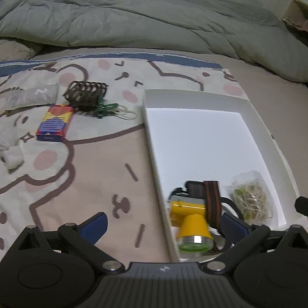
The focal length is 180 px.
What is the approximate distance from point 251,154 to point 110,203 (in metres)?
0.314

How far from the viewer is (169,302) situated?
0.127 feet

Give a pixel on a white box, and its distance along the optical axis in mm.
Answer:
(202, 142), 347 mm

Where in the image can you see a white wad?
[10,158]

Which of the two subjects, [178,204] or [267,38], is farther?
[267,38]

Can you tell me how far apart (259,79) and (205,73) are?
343mm

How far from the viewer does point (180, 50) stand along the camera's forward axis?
0.611 metres

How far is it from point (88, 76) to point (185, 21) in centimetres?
45.7

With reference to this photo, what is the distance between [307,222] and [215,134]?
12.06 inches

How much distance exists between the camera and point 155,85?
42.7 cm

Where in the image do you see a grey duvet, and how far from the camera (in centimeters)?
(140, 24), 51.4 centimeters

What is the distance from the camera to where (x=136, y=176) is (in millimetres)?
280

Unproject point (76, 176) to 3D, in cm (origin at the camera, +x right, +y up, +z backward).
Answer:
(-12.5, -3.4, -26.2)

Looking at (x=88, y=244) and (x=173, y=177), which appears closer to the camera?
(x=88, y=244)

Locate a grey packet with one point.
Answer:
[31, 97]

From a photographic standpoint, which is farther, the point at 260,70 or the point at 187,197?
the point at 260,70

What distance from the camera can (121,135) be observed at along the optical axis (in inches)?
12.71

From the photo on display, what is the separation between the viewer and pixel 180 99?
14.72 inches

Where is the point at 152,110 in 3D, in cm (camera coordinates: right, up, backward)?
(-0.3, 9.3, -37.3)

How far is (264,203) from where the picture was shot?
10.26 inches

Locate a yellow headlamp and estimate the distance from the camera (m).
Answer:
(191, 220), 0.211 m

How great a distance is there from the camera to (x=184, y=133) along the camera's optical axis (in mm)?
351

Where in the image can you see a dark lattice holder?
[86, 92]
